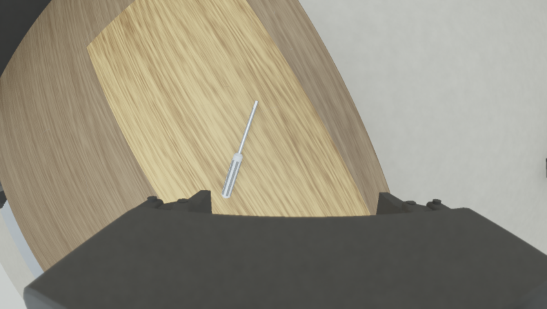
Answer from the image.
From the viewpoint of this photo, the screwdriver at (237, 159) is twelve inches away.
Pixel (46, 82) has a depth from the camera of thirteen inches.
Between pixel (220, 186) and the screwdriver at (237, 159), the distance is two inches.
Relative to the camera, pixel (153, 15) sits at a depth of twelve inches.
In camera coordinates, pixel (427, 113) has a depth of forty inches.
